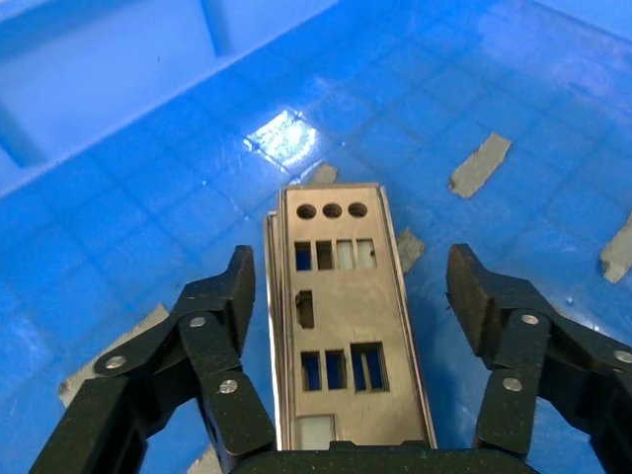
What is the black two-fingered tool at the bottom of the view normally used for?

Gripping and picking up objects

Which sits in front relative to the camera, the spot at (241, 36) or the spot at (618, 365)?

The spot at (618, 365), by the look of it.

How far is the spot at (582, 125) from where the picture was taken in mm?

210 mm or so.

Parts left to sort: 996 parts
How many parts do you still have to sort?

I still have 996 parts left to sort.

In terms of depth, which comes first from the camera: the point at (342, 326) or the spot at (532, 303)?

It's the spot at (532, 303).

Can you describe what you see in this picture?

Your open black gripper is around a tan metallic-looking piece with round and rectangular cutouts, on a shiny blue surface with scattered strips of tape-like material.

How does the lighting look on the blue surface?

A bright light is reflecting off the shiny blue surface, leaving a white glare spot.

